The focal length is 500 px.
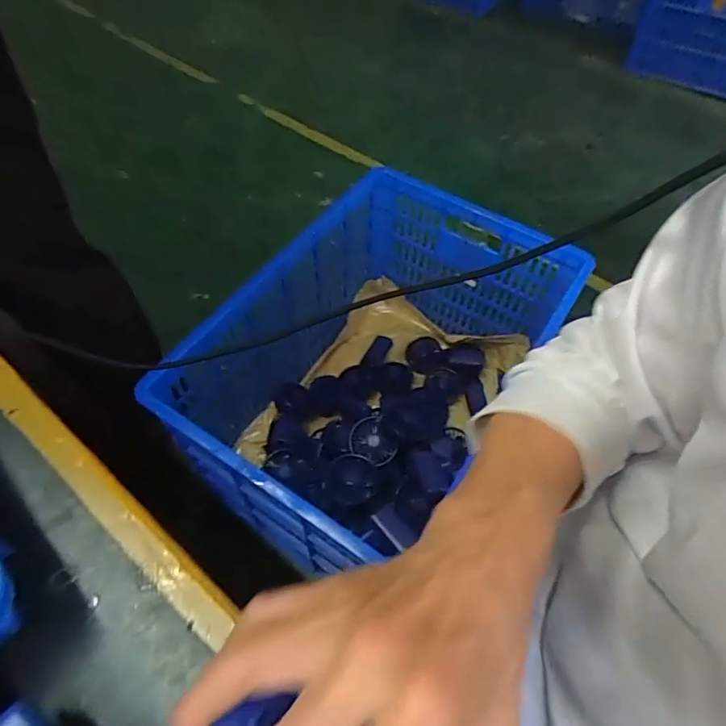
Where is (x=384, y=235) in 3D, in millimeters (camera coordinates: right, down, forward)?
(45, -268, 1053)

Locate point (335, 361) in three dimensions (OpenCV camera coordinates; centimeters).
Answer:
(-6.3, -0.3, 112.3)

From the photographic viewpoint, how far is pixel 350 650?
0.18 metres

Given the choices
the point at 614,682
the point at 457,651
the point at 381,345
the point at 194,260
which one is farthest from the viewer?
the point at 194,260

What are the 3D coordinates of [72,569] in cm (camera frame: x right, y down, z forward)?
(-16.4, 11.7, 28.3)

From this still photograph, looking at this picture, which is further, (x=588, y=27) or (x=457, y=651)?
(x=588, y=27)

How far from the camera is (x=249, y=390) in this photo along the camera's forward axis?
0.99 m

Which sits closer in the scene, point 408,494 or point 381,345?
point 408,494

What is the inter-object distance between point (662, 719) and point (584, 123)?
5.830 ft

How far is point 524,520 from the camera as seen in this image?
0.24m

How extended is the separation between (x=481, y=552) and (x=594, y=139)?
1.76 m

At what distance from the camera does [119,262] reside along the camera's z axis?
1.40 metres

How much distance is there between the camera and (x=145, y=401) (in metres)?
0.68

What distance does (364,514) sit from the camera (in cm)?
78.7

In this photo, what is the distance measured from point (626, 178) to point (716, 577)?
1772mm

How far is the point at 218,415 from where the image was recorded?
0.93 metres

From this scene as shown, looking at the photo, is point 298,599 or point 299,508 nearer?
point 298,599

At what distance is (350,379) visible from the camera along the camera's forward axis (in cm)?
110.5

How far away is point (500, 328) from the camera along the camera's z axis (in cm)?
109.3

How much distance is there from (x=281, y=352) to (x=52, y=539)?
750mm

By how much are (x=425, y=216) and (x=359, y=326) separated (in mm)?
314

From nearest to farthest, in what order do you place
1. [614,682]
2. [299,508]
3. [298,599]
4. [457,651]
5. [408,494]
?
[457,651] < [298,599] < [614,682] < [299,508] < [408,494]

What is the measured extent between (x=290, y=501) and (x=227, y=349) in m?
0.33
